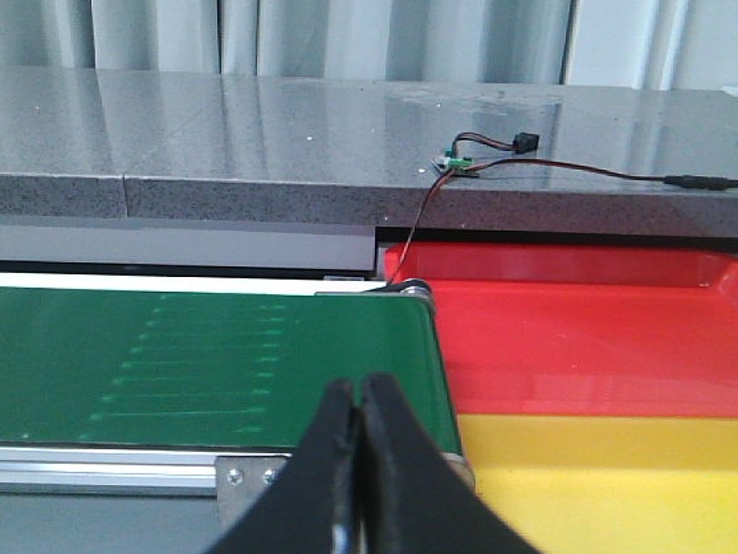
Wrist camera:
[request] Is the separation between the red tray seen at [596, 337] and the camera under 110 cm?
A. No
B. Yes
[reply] B
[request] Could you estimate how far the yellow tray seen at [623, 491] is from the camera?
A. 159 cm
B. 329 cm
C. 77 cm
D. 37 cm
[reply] D
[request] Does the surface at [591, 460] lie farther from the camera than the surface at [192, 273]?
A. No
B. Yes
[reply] A
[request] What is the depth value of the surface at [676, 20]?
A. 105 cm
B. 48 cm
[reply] A
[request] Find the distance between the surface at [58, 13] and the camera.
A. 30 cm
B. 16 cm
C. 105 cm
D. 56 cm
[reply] C
